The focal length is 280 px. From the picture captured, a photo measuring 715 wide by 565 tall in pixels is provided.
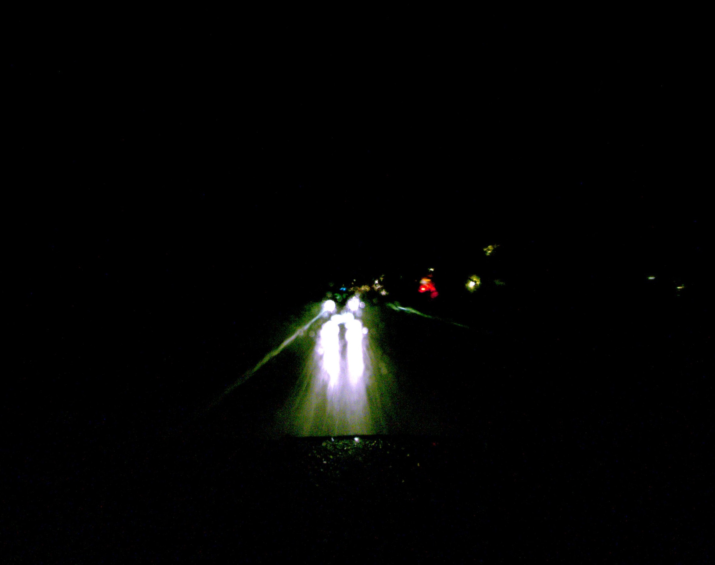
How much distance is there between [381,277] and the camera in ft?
194

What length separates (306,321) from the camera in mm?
15267

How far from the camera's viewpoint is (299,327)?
12.6 metres

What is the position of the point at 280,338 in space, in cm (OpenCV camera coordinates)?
(-272, 197, 961)

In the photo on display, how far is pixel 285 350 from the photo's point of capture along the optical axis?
823 centimetres

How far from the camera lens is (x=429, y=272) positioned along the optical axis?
1832cm

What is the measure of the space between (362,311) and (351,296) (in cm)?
344

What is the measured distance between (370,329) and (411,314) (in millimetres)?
7309

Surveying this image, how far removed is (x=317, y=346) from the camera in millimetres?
8638

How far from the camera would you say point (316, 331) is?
12.2m

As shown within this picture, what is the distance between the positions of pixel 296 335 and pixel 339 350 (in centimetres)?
299

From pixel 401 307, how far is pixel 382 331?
13.0 metres

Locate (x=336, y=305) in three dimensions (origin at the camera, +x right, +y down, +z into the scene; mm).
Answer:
(-1218, 1340, 16191)

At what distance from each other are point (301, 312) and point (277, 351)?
11.9m

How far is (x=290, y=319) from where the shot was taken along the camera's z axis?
1492 centimetres

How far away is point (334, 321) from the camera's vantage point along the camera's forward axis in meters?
16.1

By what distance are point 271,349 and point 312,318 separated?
9938 mm

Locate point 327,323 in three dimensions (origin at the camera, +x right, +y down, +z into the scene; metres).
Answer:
(-1.63, 2.25, 15.06)
